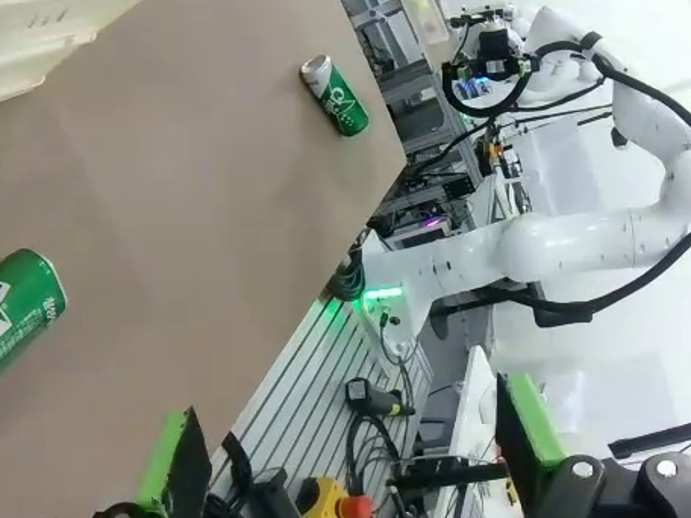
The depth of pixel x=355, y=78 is 100.4 cm.
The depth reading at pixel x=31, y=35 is 25.6 cm.
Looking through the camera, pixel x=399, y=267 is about 107.8 cm away.
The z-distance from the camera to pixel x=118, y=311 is 41.4 cm.
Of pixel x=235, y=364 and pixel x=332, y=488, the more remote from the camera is pixel x=332, y=488.
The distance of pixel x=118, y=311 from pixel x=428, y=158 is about 272.3 cm.
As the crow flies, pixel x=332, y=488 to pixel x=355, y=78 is 72.4 cm.
